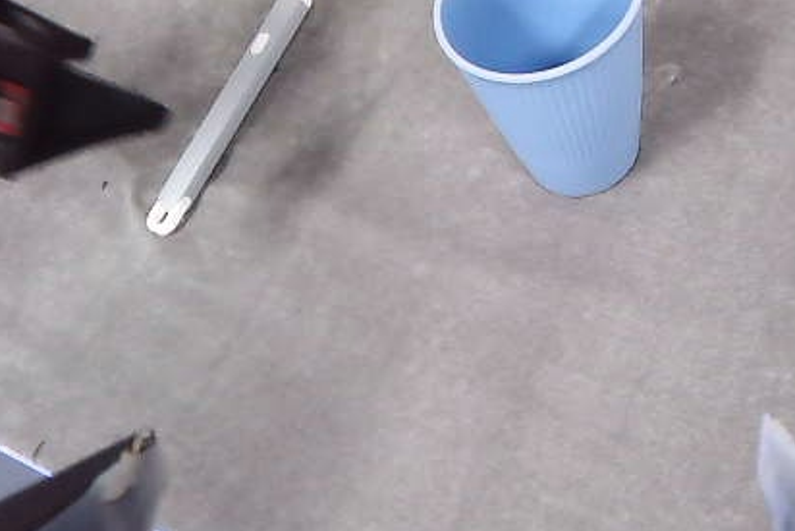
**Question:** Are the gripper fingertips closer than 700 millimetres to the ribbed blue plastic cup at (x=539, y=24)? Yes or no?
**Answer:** Yes

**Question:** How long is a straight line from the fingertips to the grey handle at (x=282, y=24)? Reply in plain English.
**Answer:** 428 millimetres in a straight line.

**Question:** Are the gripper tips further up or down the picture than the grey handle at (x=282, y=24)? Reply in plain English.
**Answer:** The gripper tips are further down in the picture.

